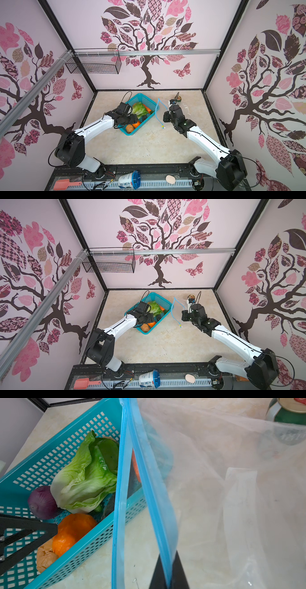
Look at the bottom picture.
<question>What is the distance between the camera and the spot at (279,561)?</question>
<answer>219 mm.</answer>
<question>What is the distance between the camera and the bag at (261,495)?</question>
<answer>250 mm.</answer>
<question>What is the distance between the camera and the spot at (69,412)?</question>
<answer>582 mm.</answer>
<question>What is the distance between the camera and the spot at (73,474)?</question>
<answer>295 mm.</answer>
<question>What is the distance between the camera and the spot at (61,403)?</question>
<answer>646 mm.</answer>
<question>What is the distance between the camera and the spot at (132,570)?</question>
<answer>301 mm.</answer>
